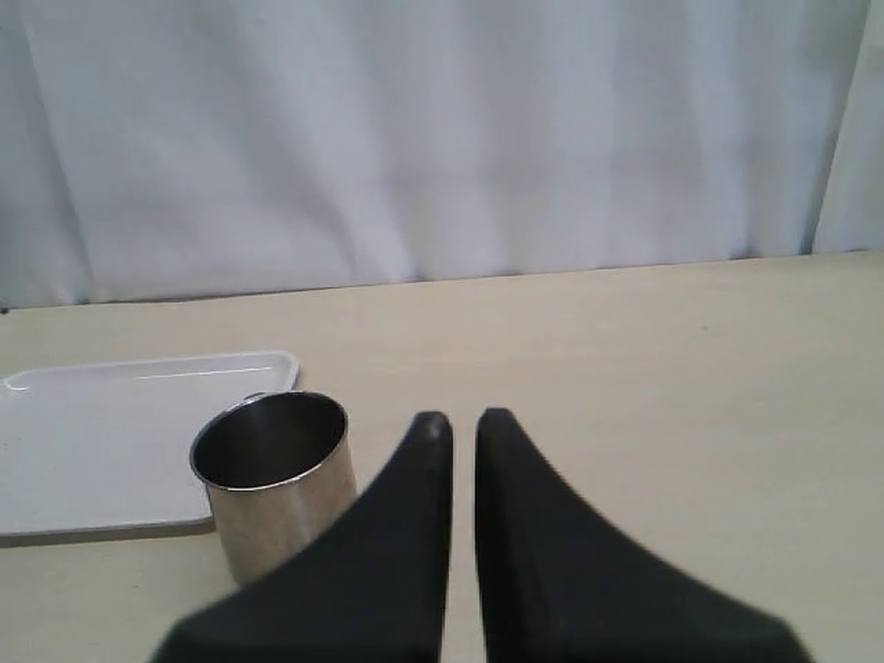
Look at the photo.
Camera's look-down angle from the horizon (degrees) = 28
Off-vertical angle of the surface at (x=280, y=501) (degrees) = 1
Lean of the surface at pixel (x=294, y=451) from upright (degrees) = 7
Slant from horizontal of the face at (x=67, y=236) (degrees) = 88
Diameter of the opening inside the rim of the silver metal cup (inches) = 3
